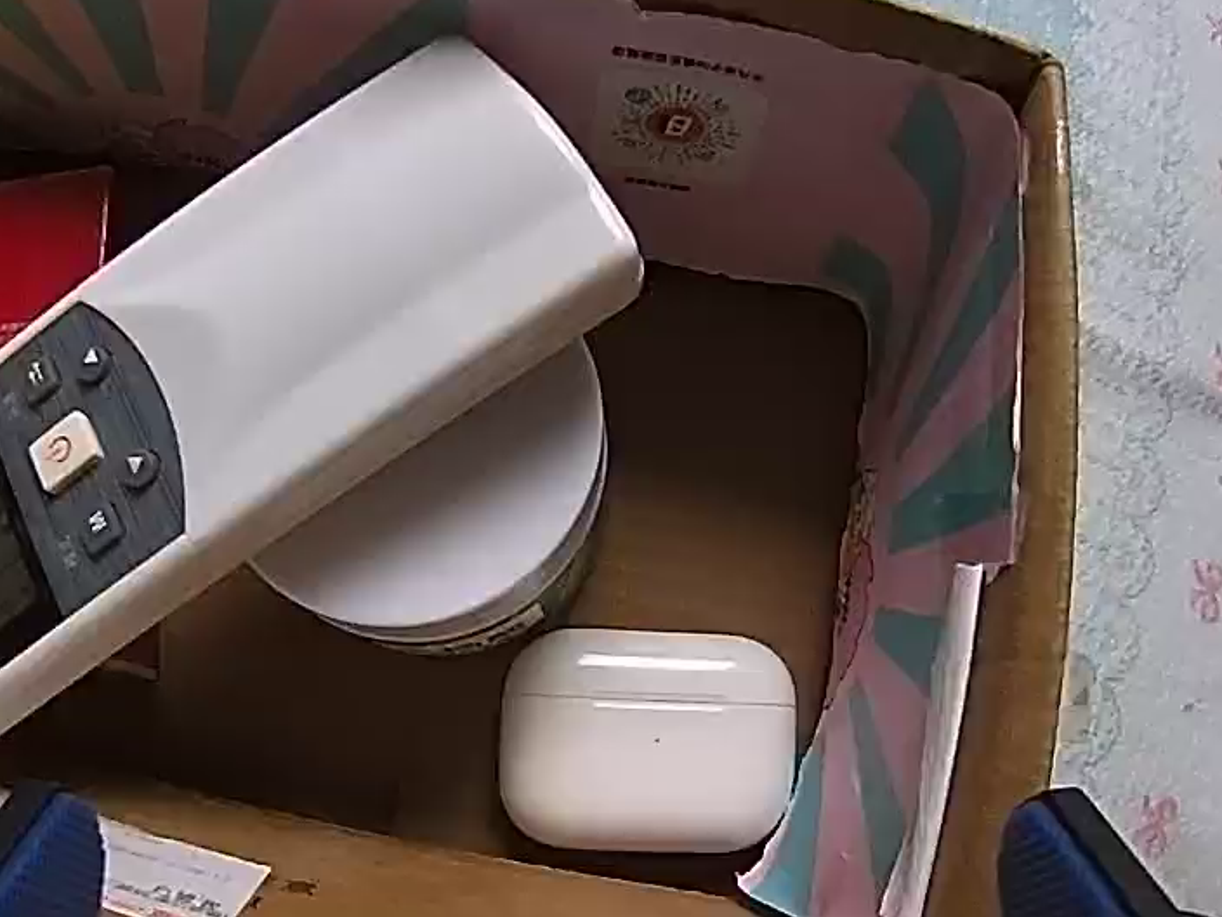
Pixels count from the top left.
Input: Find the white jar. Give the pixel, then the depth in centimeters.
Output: (471,525), 17.3 cm
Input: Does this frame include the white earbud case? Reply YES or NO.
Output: YES
